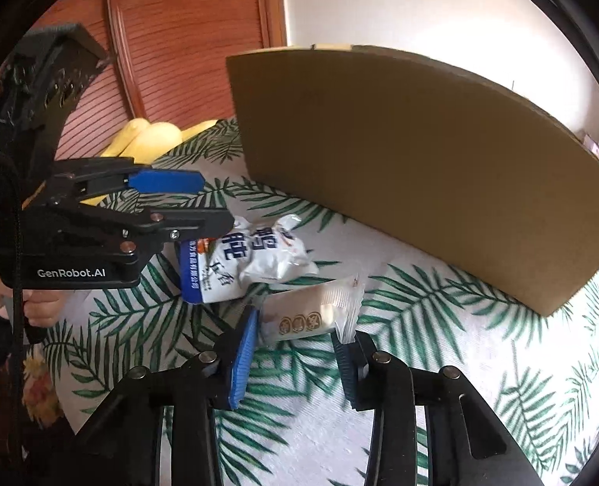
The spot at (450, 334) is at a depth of 11.6 cm.
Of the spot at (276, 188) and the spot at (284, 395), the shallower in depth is the spot at (284, 395).
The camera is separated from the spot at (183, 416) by 4.5 cm.
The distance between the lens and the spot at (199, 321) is 13.1 cm.
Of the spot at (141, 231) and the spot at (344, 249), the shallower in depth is the spot at (141, 231).
